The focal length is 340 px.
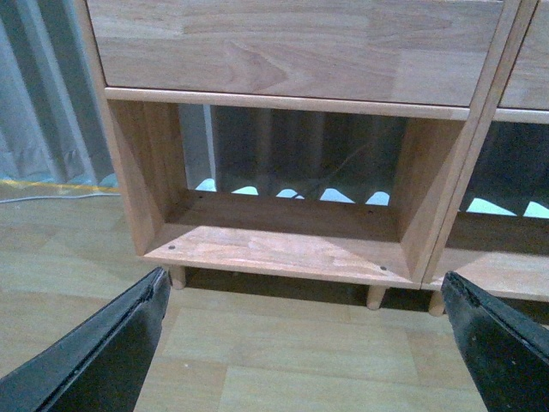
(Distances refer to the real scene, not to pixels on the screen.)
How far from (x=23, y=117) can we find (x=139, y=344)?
1183mm

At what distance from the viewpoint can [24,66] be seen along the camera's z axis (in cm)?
91.5

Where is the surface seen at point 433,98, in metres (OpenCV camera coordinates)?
(0.221, -0.156, 0.472)

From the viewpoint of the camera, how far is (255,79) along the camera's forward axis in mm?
484

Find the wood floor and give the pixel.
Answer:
(283, 360)

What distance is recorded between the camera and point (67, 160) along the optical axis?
1048 millimetres

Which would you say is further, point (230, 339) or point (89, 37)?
point (230, 339)

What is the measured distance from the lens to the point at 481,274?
67.0 cm

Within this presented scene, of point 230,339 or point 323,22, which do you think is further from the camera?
point 230,339

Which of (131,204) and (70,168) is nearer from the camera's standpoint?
(131,204)

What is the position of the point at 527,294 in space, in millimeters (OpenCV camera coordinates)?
(477, 158, 639)

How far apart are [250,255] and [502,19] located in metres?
0.569

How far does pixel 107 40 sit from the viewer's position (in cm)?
48.2

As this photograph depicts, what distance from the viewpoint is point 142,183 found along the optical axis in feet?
2.234

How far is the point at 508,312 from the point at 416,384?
0.655 m

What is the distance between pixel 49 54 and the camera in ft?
2.813

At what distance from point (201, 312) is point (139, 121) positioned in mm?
416

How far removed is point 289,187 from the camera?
0.967 metres
